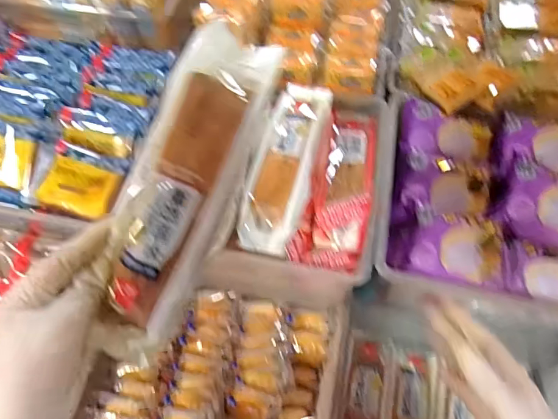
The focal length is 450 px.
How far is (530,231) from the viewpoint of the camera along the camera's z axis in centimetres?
55.7

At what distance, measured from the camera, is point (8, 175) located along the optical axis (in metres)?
0.609

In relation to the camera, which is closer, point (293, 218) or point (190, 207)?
point (190, 207)

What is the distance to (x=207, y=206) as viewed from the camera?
0.983 feet

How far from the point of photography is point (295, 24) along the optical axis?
0.700 m

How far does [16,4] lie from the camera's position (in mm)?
659

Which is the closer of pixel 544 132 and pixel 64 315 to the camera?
pixel 64 315

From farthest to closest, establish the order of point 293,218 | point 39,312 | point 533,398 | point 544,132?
point 544,132, point 293,218, point 533,398, point 39,312

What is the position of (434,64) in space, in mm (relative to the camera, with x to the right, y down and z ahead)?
(221, -207, 647)

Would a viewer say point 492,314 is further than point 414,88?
No

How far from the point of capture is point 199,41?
314mm

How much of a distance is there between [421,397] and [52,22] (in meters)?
0.746

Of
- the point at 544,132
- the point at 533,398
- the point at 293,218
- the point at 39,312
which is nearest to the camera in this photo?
the point at 39,312

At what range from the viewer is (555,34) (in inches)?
27.53

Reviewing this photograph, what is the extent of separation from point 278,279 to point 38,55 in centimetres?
48.5

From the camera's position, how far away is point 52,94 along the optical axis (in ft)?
2.072

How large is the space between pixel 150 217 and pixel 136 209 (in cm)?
1.3

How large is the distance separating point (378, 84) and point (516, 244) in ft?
0.958

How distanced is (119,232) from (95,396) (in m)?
0.331

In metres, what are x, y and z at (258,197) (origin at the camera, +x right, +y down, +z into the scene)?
(-0.025, -0.015, 0.558)

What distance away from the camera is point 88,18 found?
641 millimetres

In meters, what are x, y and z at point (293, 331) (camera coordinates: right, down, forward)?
(0.019, 0.160, 0.595)

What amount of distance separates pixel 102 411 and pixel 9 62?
498mm
